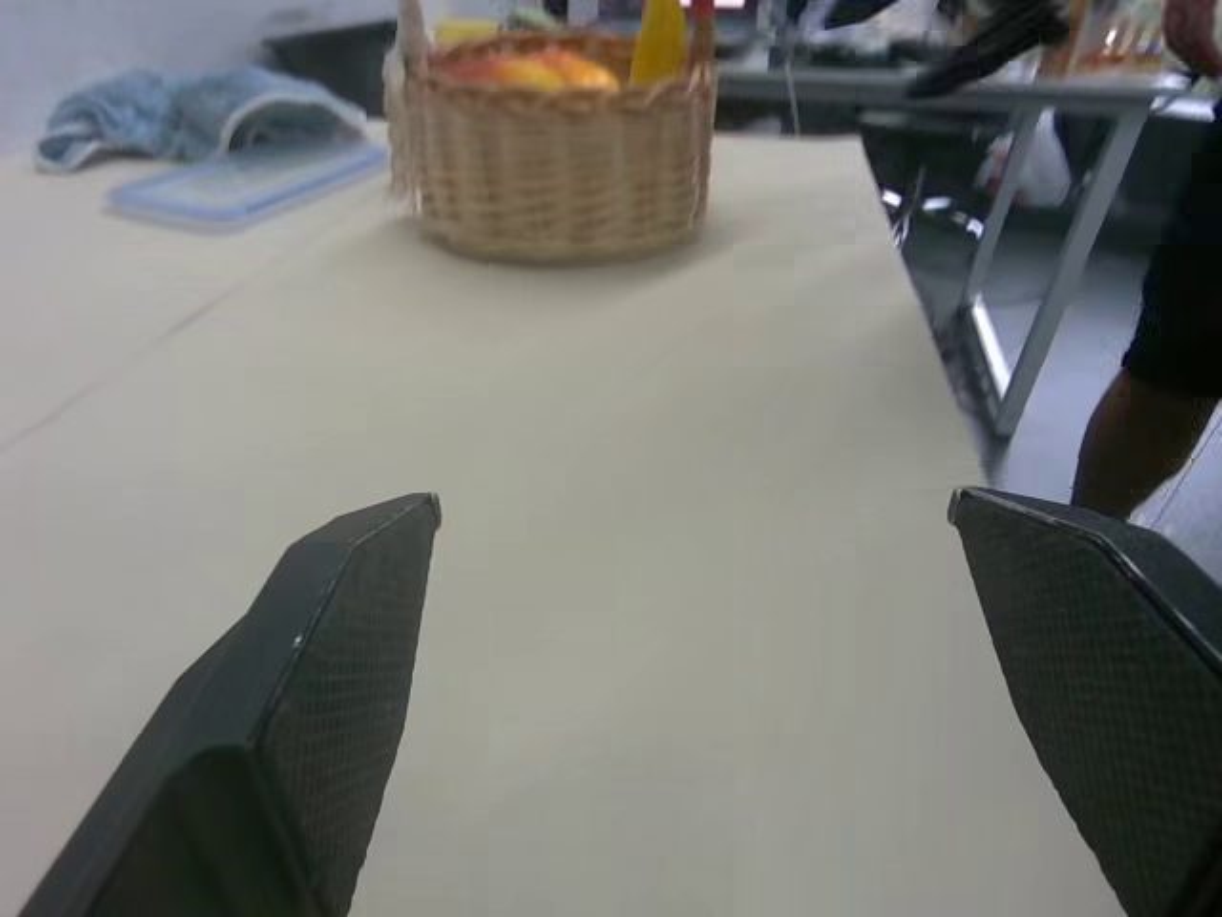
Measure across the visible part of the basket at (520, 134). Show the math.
Physical size ≈ 20.1 cm
Edge pixels: (390, 124), (708, 149)
Apparent size = sqrt((708 - 390)^2 + (149 - 124)^2) = 319 px
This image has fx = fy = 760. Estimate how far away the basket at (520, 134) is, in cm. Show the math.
Distance from the camera = focal length * physical size / apparent size = 760 * 20.1 / 319 = 47.9 cm
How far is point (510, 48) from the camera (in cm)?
54.7
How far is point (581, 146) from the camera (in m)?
0.429
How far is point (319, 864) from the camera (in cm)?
6.4
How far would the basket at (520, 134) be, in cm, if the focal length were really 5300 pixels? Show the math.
Distance from the camera = focal length * physical size / apparent size = 5300 * 20.1 / 319 = 333.9 cm
